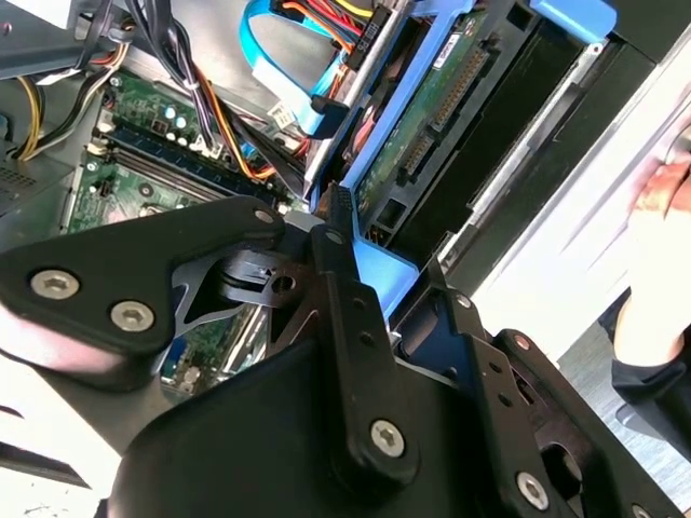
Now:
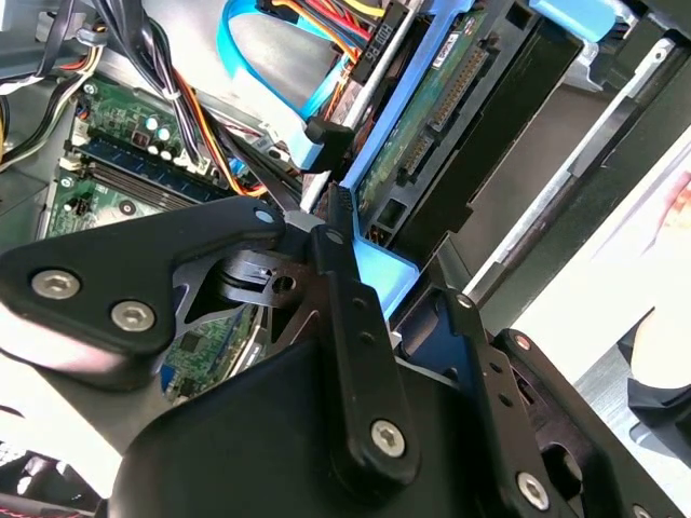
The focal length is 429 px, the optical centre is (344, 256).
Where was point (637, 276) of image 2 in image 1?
[613, 257]
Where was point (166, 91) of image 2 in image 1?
[187, 82]
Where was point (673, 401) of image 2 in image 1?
[652, 379]
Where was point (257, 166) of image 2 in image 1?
[265, 149]
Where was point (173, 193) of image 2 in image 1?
[188, 176]
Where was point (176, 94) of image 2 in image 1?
[195, 85]
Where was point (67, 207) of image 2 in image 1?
[92, 189]
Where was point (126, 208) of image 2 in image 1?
[145, 191]
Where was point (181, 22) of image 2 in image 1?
[197, 22]
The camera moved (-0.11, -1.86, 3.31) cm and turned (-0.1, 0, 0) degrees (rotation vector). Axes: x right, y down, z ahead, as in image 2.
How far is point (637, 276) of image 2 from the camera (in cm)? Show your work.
Match in image 1: (613, 257)
Lens distortion: small
With the camera's turn undone = (613, 257) rotated by (0.1, 0, 0) degrees = (613, 256)
Shift in x = 613 − 637 = -24 px
Pixels from centre = 613 − 344 = 269 px
Depth = (focal length × move right − pixels from centre × move ahead) / shift = (429 × (-0.11) − 269 × 3.31) / (-24) = (-47.19 − 890.39) / (-24) = -937.58 / (-24) = 39.1 cm
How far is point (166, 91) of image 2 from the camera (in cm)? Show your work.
Match in image 1: (187, 82)
Lens distortion: small
With the camera's turn undone = (187, 82) rotated by (0.1, 0, 0) degrees = (187, 81)
Shift in x = 187 − 166 = 21 px
Pixels from centre = 187 − 344 = -157 px
Depth = (focal length × move right − pixels from centre × move ahead) / shift = (429 × (-0.11) − (-157) × 3.31) / 21 = (-47.19 − (-519.67)) / 21 = 472.48 / 21 = 22.5 cm
